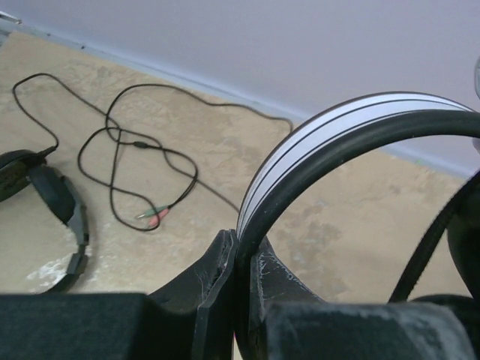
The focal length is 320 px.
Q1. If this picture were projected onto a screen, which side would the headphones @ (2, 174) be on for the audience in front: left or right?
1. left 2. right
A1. 1.

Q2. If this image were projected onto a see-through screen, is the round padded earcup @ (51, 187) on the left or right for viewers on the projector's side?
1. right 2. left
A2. 2.

